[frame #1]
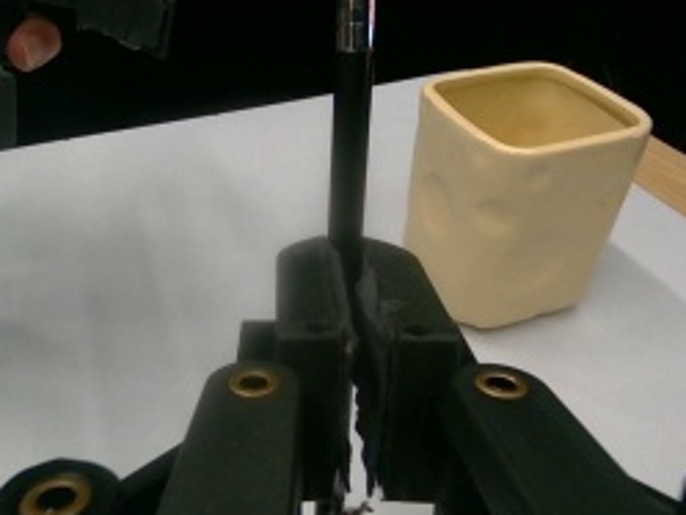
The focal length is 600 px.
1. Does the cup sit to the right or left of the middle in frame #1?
Right
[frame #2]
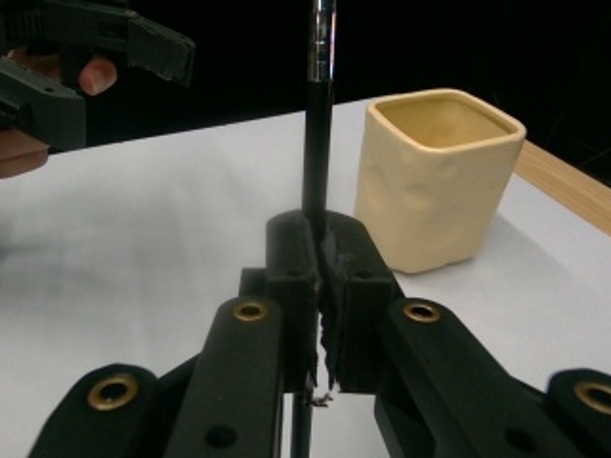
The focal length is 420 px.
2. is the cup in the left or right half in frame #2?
Right
